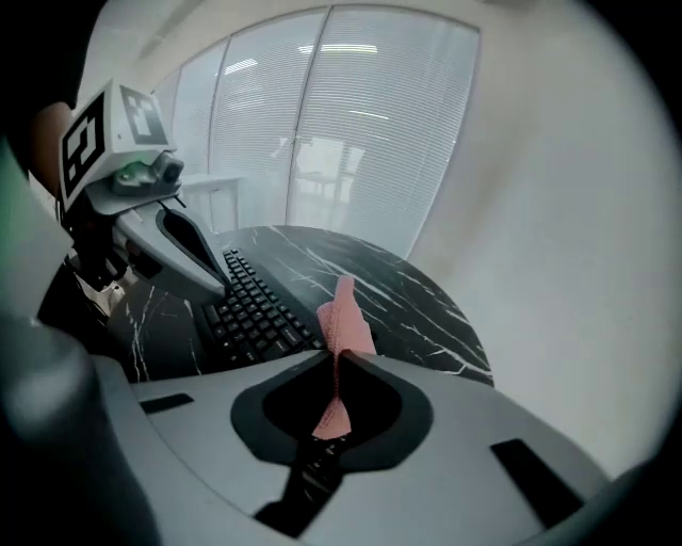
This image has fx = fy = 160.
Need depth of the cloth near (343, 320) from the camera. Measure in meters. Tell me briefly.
The distance from the camera to the cloth near (343, 320) is 0.116 m.
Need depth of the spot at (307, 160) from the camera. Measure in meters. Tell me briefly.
The distance from the camera to the spot at (307, 160) is 1.048 m.
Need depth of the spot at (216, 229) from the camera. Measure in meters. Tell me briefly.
The distance from the camera to the spot at (216, 229) is 1.621 m.
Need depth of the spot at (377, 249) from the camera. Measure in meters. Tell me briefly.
The distance from the camera to the spot at (377, 249) is 0.562 m.
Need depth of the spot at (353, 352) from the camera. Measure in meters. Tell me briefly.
The distance from the camera to the spot at (353, 352) is 0.101 m.
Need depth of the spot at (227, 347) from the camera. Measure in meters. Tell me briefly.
The distance from the camera to the spot at (227, 347) is 0.171 m.
